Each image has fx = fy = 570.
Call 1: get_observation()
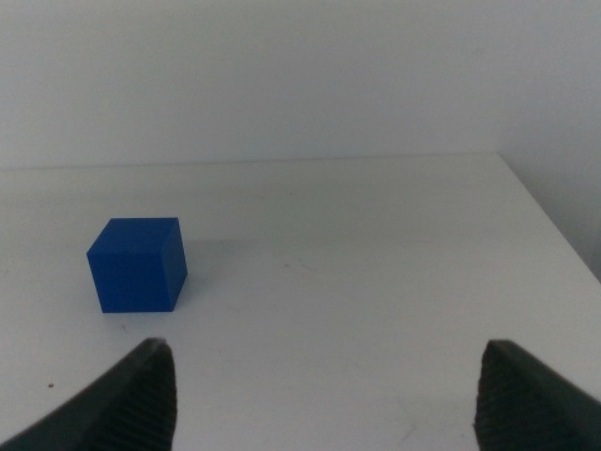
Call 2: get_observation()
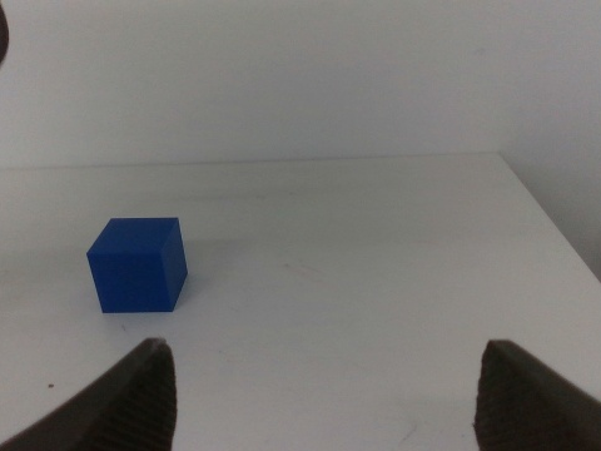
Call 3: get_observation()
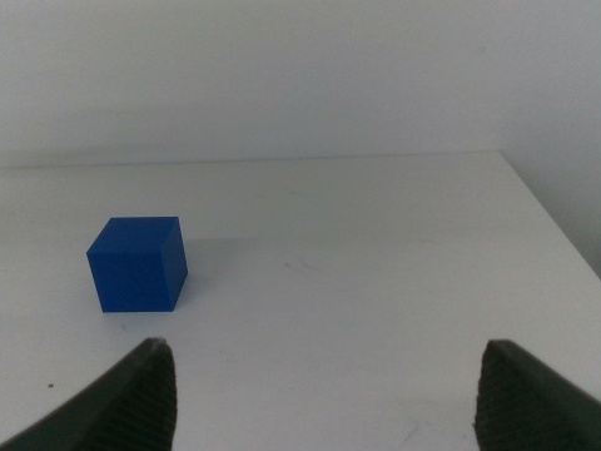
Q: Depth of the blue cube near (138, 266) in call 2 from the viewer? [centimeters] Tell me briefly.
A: Roughly 39.0 cm.
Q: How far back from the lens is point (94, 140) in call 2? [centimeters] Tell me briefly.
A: About 64.2 cm from the camera.
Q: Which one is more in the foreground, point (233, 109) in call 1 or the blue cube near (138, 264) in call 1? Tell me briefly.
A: The closer one is the blue cube near (138, 264) in call 1.
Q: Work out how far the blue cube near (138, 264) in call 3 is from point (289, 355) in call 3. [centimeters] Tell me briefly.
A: Close to 12.1 cm.
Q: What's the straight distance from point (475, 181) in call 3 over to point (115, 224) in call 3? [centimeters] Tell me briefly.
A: About 35.8 cm.
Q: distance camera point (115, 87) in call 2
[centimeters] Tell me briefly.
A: 61.4 cm, roughly.
